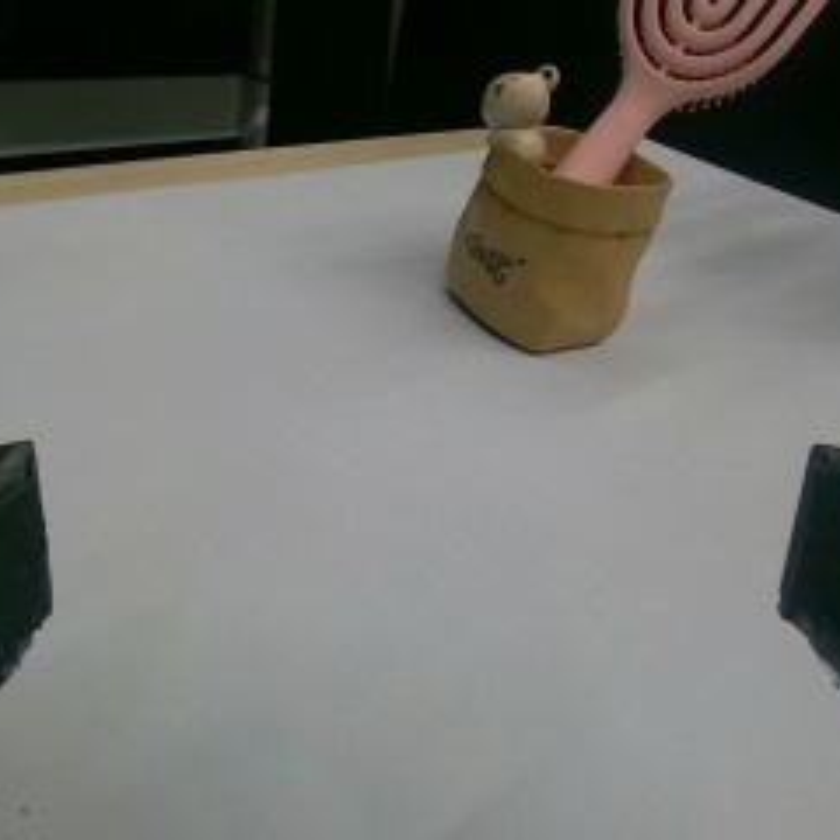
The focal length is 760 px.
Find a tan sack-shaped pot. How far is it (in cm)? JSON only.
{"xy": [551, 243], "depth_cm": 30.4}
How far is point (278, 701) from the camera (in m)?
0.183
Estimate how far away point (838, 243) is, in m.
0.520
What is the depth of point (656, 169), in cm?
32.0
